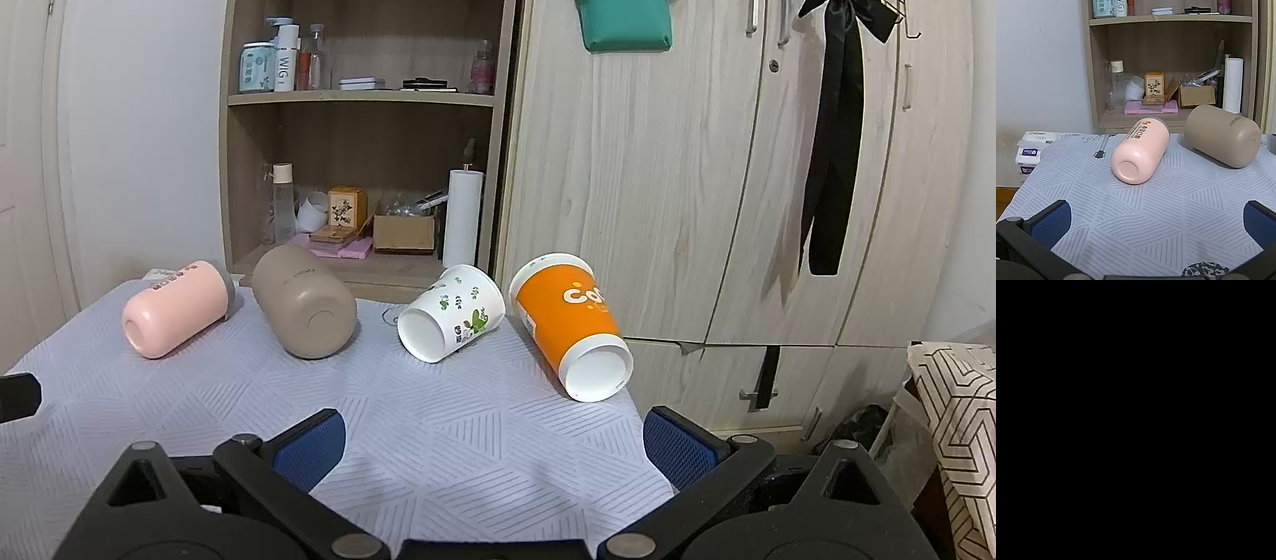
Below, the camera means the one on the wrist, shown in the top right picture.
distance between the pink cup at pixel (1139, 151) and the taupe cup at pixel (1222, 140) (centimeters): 11.9
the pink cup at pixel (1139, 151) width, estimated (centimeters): 6.0
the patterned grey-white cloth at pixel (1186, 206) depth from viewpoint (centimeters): 31.9
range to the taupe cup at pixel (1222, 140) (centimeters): 37.1
